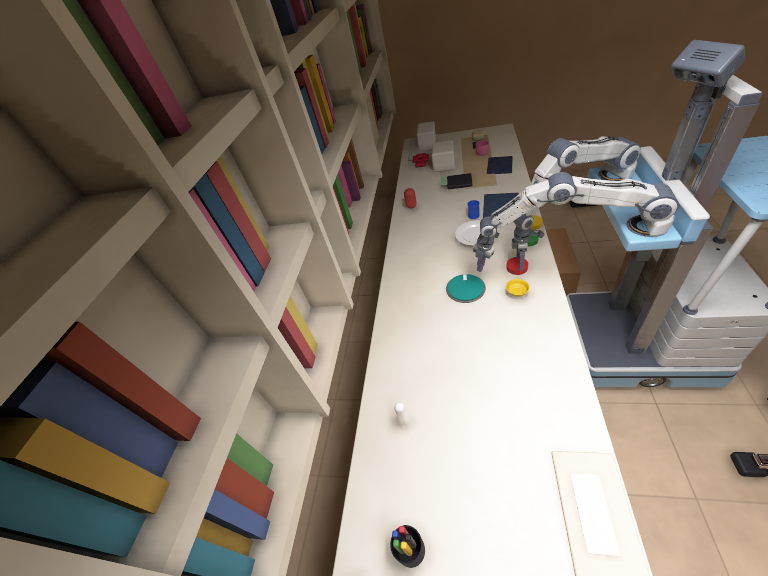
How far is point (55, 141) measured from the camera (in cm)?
56.7

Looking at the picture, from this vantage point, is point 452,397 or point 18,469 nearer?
point 18,469

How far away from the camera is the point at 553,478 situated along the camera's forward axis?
3.701ft

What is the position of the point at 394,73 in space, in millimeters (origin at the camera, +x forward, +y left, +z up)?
(3069, -89, 1811)

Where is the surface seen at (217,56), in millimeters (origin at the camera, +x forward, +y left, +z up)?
(884, 405, 563)

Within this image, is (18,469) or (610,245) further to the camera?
(610,245)

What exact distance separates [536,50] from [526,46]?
0.087m

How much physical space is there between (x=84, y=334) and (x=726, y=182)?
1.934 m

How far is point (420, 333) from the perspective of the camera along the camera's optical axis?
1613 mm

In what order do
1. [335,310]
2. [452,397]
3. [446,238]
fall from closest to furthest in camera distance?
[452,397] < [335,310] < [446,238]

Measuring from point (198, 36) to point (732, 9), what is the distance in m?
3.592

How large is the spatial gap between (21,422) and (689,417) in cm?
250.9

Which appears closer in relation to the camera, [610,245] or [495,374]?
[495,374]

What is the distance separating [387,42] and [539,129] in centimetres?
151.4

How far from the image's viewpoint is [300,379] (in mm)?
1046

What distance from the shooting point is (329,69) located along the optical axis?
185.1 cm

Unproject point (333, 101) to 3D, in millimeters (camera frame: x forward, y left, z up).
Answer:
(1963, 273, 1007)

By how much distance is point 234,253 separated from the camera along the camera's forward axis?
3.111 ft

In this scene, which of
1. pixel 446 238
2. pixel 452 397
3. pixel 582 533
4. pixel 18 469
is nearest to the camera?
pixel 18 469

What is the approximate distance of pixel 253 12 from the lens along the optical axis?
0.979 m

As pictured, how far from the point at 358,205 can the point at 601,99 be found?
246.0 cm

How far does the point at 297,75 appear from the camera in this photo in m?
1.417

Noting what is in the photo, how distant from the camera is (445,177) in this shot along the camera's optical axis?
2.419m
